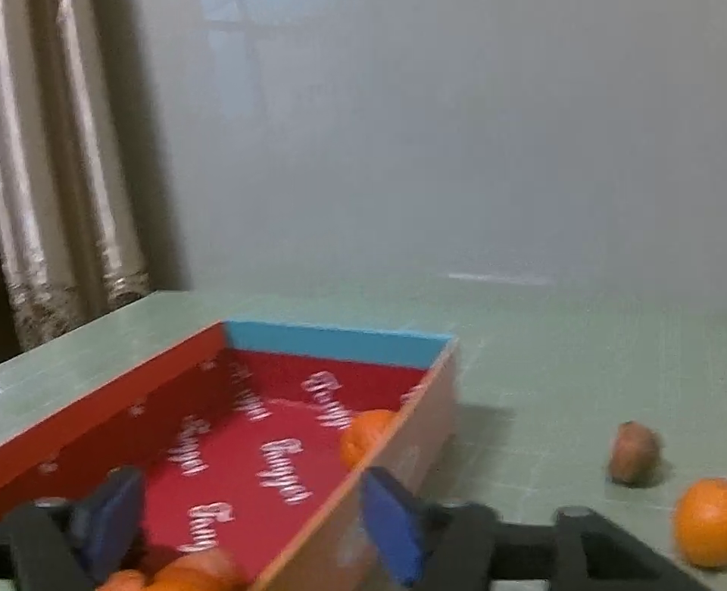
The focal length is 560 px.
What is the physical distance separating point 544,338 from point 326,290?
0.289m

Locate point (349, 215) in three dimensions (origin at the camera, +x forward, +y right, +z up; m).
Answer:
(0.624, -0.014, 0.089)

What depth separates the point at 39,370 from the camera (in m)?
0.474

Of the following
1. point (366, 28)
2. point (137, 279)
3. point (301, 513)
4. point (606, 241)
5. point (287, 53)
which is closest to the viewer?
point (301, 513)

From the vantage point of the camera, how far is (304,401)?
14.48 inches

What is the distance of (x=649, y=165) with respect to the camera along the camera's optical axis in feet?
1.507

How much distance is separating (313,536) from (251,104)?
0.577 meters

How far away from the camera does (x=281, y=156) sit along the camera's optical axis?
0.644 metres

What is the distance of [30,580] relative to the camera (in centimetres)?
5.8

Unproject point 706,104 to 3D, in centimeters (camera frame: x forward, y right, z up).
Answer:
(41.6, 31.3, 17.2)

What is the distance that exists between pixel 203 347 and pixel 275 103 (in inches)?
14.66

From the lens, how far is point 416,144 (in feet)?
1.851

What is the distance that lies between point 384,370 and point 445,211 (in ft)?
0.909

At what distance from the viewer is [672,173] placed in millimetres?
450

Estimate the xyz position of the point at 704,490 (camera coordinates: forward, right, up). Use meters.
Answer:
(0.193, 0.146, -0.074)

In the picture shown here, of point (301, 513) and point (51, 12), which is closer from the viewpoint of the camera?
point (301, 513)

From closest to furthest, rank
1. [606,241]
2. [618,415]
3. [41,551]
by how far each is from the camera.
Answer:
[41,551], [618,415], [606,241]

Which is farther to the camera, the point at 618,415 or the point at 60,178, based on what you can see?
the point at 60,178

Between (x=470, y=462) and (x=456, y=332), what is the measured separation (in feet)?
0.656

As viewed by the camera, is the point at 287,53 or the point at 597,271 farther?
the point at 287,53

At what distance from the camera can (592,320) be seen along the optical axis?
48.3 cm

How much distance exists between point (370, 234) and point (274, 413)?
11.94 inches

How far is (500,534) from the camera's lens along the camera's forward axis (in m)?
0.088
